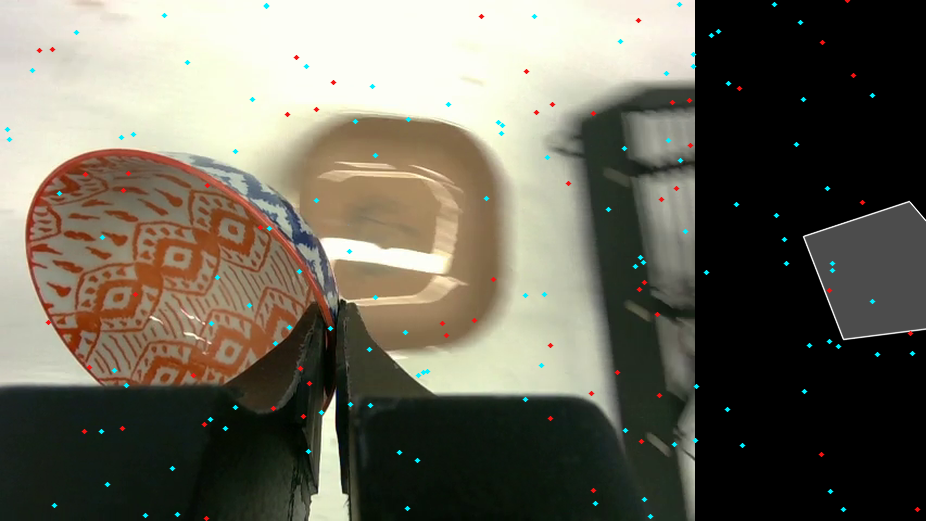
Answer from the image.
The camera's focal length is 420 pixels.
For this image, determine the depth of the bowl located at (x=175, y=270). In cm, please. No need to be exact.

17 cm

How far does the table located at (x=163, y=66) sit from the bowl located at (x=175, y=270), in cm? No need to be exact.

16 cm

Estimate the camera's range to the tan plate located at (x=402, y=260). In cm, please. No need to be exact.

30 cm

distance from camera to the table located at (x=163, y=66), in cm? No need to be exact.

26 cm

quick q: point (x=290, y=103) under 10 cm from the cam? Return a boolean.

False

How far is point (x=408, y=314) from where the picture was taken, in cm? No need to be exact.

29 cm

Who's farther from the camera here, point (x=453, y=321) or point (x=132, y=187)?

Point (x=453, y=321)

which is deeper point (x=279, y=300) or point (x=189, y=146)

Point (x=189, y=146)

